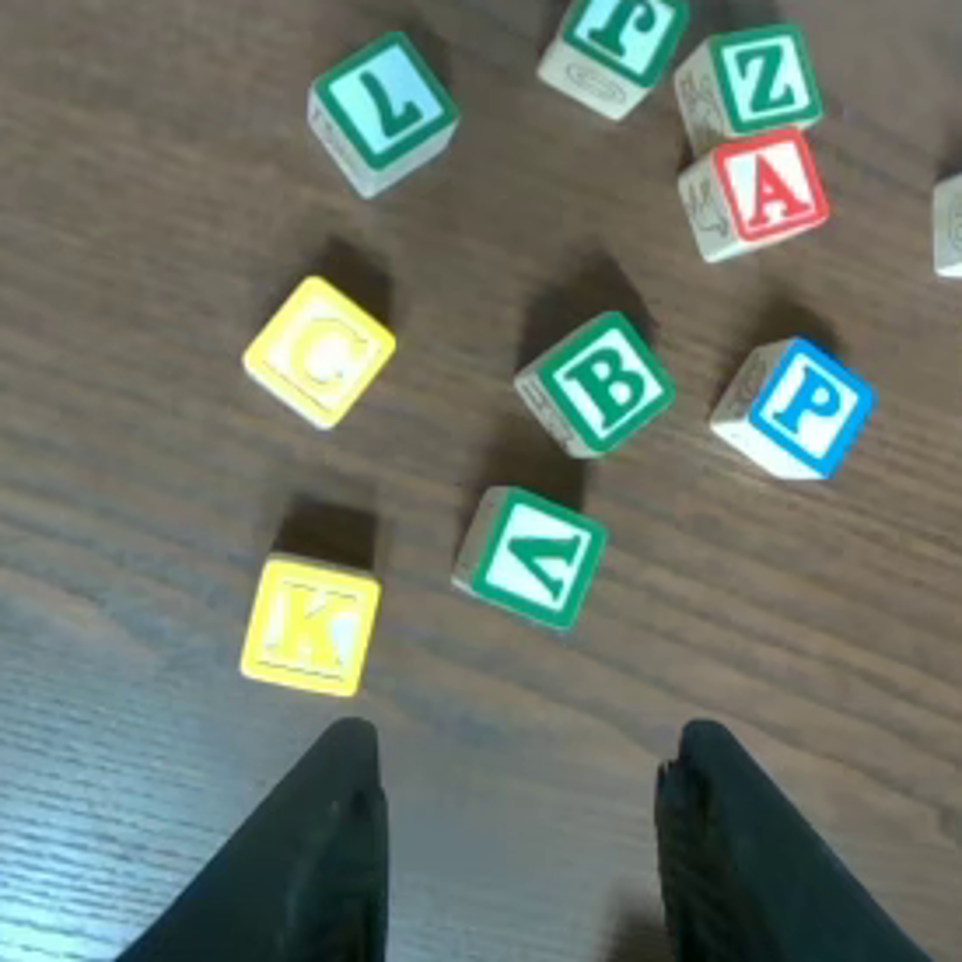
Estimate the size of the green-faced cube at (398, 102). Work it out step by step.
Real size ≈ 3.5 cm
Endpoints: (329, 149), (437, 77)
Size in the image = √((437 − 329)² + (149 − 77)²) = 130 px
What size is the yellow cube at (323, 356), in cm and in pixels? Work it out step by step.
Real size ≈ 3.1 cm
Endpoints: (273, 316), (366, 390)
Size in the image = √((366 − 273)² + (390 − 316)²) = 119 px
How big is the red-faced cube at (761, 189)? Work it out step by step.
Real size ≈ 3.8 cm
Endpoints: (690, 213), (816, 171)
Size in the image = √((816 − 690)² + (213 − 171)²) = 133 px
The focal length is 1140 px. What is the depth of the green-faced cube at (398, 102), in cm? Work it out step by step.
Depth = focal length × real size ÷ size in the image = 1140 × 3.5 ÷ 130 = 30.7 cm
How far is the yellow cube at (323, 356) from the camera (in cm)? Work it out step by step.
Depth = focal length × real size ÷ size in the image = 1140 × 3.1 ÷ 119 = 29.7 cm
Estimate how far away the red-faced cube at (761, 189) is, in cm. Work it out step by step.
Depth = focal length × real size ÷ size in the image = 1140 × 3.8 ÷ 133 = 32.6 cm
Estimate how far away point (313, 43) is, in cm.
33.3
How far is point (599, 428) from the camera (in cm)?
31.0
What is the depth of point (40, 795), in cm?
30.1
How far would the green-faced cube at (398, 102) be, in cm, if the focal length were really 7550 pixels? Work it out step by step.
Depth = focal length × real size ÷ size in the image = 7550 × 3.5 ÷ 130 = 203.3 cm
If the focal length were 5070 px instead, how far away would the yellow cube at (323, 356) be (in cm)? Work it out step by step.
Depth = focal length × real size ÷ size in the image = 5070 × 3.1 ÷ 119 = 132.1 cm
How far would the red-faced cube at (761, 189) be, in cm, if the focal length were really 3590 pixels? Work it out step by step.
Depth = focal length × real size ÷ size in the image = 3590 × 3.8 ÷ 133 = 102.6 cm
